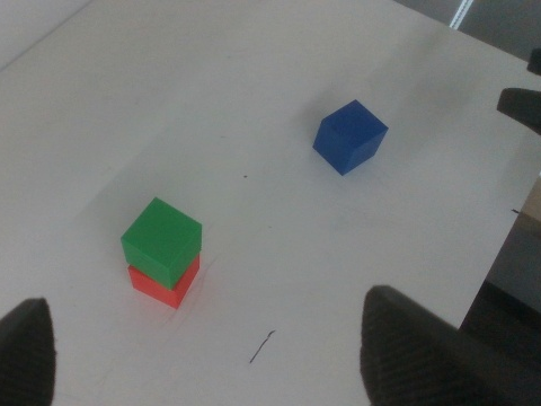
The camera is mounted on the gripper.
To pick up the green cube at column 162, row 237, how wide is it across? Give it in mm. 61mm
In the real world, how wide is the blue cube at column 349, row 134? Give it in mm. 69mm
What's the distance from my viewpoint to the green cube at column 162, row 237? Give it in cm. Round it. 42cm
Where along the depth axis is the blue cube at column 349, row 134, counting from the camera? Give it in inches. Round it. 22in
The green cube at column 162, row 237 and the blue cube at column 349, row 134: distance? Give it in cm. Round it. 26cm
